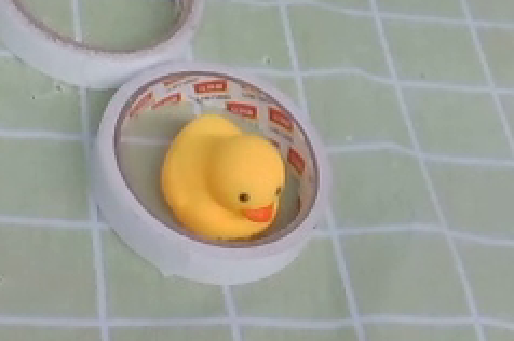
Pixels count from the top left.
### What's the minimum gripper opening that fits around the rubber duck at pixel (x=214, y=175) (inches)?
Roughly 1.9 inches.

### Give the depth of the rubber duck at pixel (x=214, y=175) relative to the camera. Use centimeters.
Roughly 48.5 centimeters.

